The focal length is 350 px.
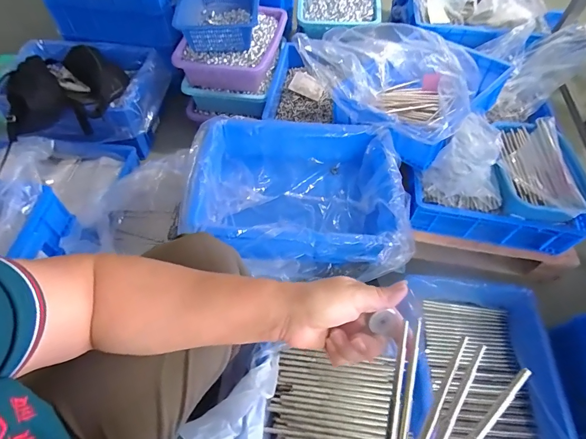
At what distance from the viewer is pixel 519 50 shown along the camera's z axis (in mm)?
1039

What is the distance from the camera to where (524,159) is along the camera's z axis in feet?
2.81

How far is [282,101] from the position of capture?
1.13m

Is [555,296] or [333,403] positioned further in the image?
[555,296]

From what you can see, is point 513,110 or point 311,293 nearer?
point 311,293

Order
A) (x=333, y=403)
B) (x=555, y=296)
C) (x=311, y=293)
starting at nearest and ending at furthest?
1. (x=311, y=293)
2. (x=333, y=403)
3. (x=555, y=296)

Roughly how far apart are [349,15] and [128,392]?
1256 millimetres

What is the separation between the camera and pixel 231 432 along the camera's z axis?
54.9 centimetres

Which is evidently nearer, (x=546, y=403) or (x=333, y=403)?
(x=333, y=403)

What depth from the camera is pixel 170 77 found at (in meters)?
1.16

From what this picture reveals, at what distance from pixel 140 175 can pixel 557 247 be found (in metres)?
1.07

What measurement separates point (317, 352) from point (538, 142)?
29.13 inches

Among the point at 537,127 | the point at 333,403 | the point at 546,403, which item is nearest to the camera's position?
the point at 333,403

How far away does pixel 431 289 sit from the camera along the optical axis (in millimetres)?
868

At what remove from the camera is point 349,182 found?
0.86 metres

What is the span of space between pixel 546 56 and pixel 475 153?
0.54 meters

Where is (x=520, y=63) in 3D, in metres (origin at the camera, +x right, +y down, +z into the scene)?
(0.682, -0.467, 1.044)

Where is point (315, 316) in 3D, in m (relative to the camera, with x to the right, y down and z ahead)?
(0.020, 0.088, 0.318)

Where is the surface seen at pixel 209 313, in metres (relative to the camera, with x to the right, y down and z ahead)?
(-0.078, 0.088, 0.327)

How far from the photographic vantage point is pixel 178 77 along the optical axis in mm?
1162

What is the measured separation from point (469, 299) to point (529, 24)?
814mm

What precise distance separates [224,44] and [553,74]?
982 millimetres

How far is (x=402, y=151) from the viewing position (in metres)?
0.86
